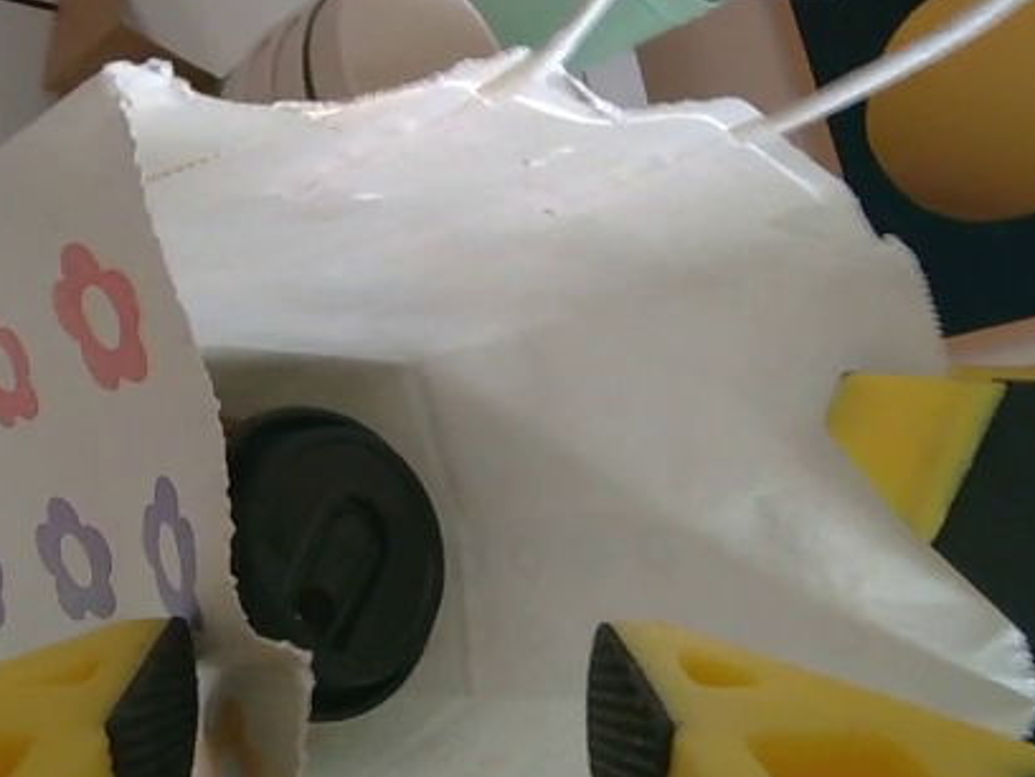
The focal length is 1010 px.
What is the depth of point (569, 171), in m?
0.183
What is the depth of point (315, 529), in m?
0.275
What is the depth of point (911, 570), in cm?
20.9
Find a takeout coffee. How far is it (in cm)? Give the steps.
Pixel: (333, 562)
Edge pixels: (333, 413), (342, 720)
Span in the image = √((342 − 333)² + (720 − 413)²) = 307 px
True span ≈ 8.4 cm
Distance = focal length × true span / span in the image = 1010 × 8.4 / 307 = 27.6 cm
